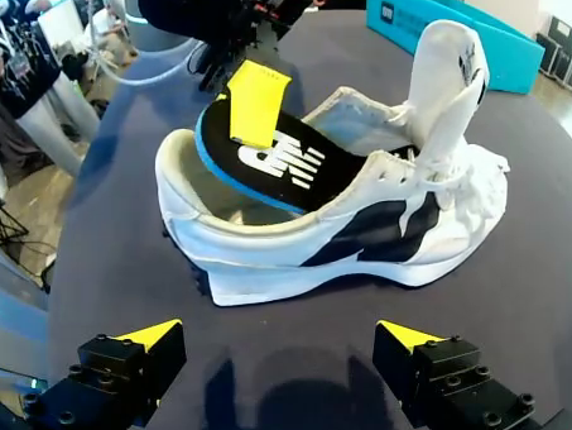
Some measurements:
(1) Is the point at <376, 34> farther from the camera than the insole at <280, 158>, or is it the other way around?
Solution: The point at <376, 34>
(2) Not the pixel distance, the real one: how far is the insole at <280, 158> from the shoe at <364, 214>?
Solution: 5.2cm
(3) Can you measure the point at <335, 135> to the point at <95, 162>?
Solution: 35.5cm
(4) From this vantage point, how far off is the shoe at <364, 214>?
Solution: 13.5cm
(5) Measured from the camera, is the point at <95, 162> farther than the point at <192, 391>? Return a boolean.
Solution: True
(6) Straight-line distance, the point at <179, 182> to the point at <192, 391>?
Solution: 15.2cm
